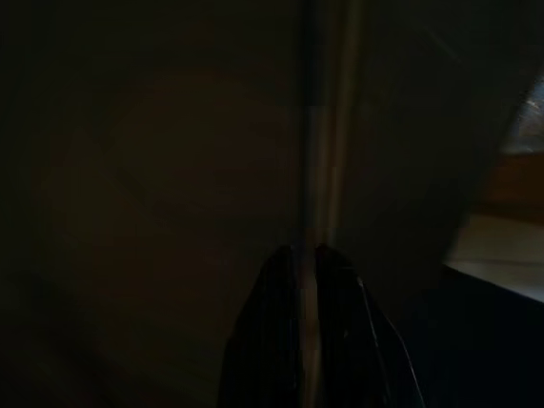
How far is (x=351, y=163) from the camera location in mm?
98

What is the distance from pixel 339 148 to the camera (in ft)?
0.316

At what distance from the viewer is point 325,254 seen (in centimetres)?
9.5

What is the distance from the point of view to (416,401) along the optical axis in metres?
0.067

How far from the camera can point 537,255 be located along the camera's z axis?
0.882 m

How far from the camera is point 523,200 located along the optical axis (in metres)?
0.862

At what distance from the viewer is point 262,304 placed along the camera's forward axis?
8.0 centimetres
